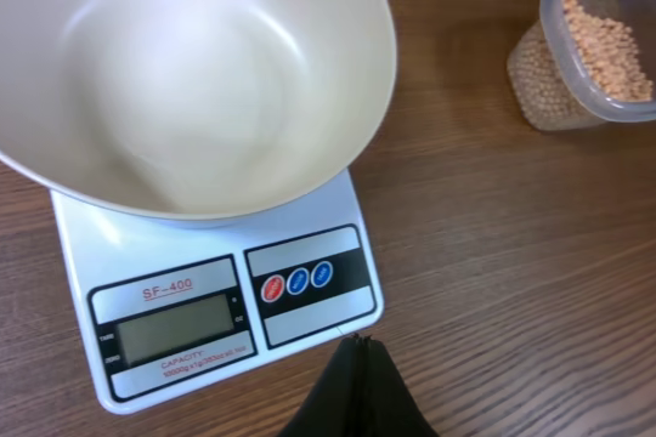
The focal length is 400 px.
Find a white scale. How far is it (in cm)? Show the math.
Location: (204, 302)
Endpoints: (74, 306), (367, 235)
Apparent size = √((367 − 74)² + (306 − 235)²) = 301 px
Actual size ≈ 15.0 cm
Distance from the camera = focal length × actual size ÷ apparent size = 400 × 15.0 ÷ 301 = 19.9 cm
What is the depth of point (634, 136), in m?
0.391
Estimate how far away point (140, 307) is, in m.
0.188
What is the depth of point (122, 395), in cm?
18.1
